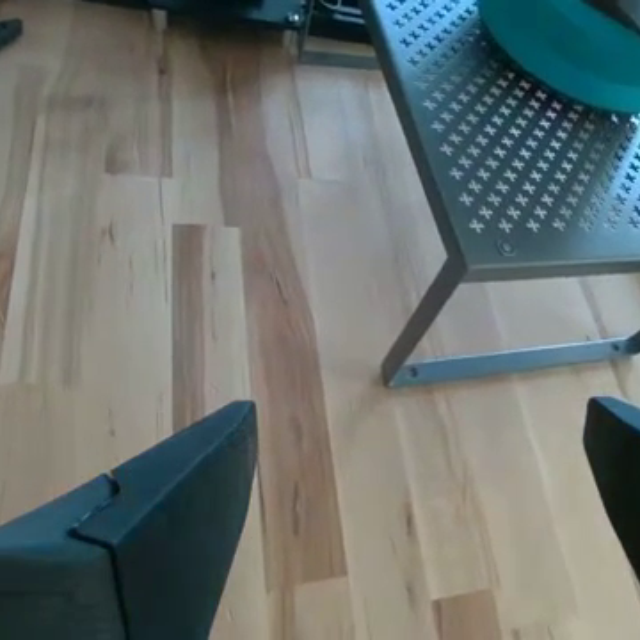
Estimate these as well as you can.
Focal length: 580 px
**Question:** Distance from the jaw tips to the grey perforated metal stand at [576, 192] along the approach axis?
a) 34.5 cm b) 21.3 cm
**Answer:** b) 21.3 cm

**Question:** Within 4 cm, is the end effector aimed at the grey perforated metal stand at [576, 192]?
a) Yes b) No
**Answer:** b) No

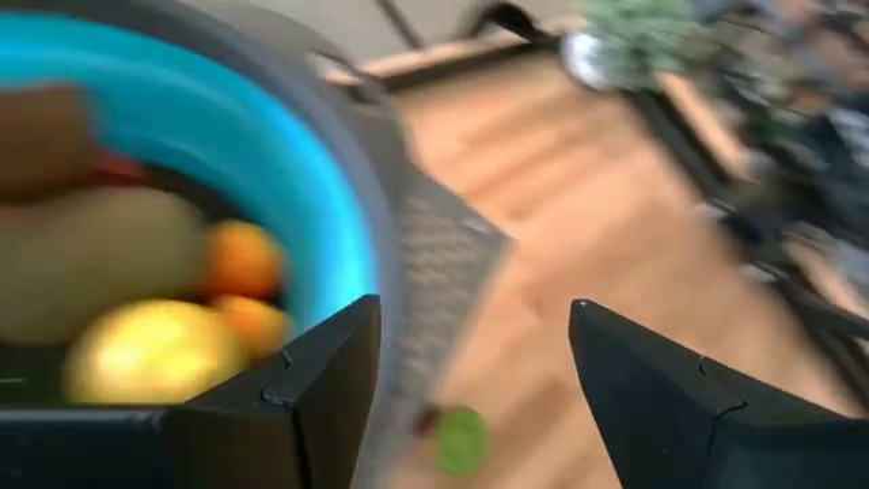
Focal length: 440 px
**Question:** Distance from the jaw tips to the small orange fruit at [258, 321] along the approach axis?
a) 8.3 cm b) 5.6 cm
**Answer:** b) 5.6 cm

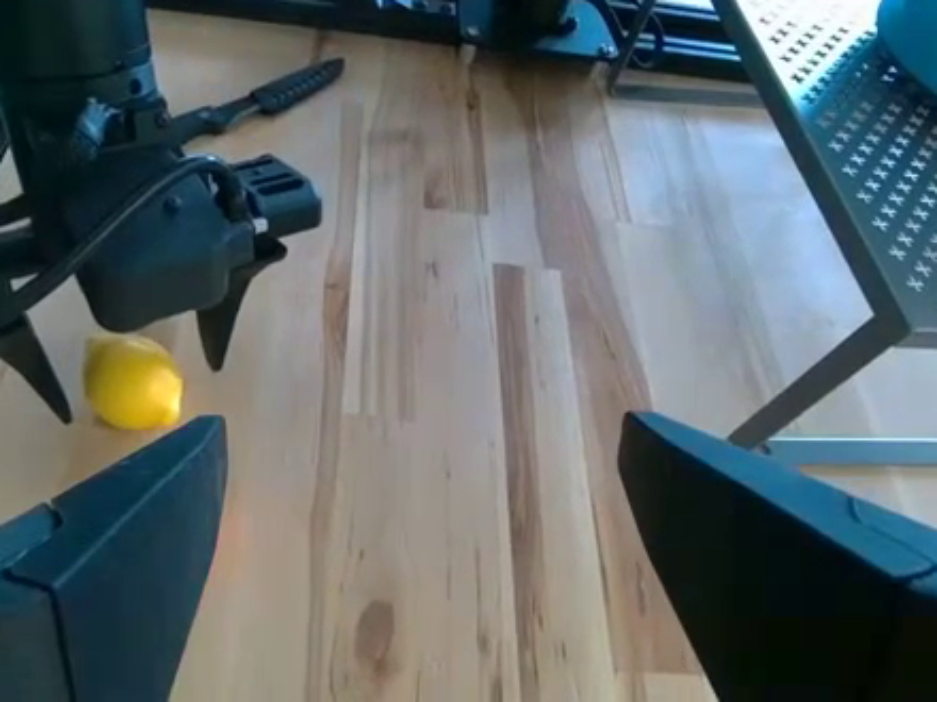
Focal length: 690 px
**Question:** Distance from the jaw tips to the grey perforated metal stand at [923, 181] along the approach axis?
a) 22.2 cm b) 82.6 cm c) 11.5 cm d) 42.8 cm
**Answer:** a) 22.2 cm

